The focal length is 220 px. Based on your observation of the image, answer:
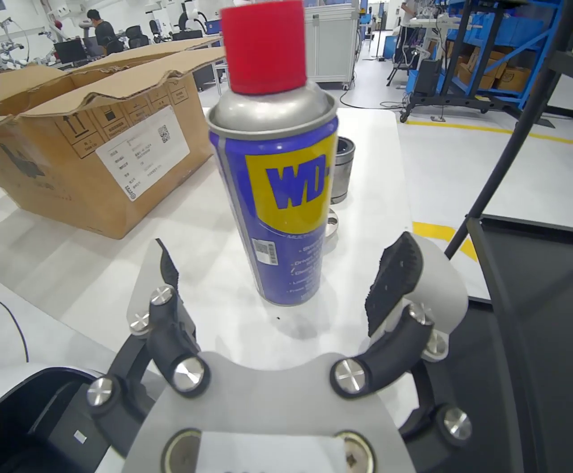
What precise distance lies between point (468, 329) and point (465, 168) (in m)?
1.236

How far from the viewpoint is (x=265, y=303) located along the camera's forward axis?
0.654 feet

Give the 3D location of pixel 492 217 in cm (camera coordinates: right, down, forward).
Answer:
(52.4, -3.1, 48.8)

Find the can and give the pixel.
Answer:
(277, 178)

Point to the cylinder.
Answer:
(343,168)

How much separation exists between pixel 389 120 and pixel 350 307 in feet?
1.393

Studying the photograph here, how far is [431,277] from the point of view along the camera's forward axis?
7.0 centimetres

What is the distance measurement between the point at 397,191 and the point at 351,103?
269.7cm

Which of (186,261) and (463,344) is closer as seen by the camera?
(186,261)

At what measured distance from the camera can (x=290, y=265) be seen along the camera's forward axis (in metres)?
0.149

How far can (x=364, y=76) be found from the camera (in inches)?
131.78

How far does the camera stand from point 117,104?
231 mm

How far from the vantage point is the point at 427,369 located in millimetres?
66

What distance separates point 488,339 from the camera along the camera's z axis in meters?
0.626

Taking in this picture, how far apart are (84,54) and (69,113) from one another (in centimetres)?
529.4

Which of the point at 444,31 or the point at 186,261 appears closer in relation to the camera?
the point at 186,261

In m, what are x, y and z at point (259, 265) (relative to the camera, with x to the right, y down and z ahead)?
(-0.016, 0.026, 0.158)

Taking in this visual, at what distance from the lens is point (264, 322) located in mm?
188

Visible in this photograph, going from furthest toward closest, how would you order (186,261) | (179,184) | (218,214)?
(179,184) > (218,214) > (186,261)
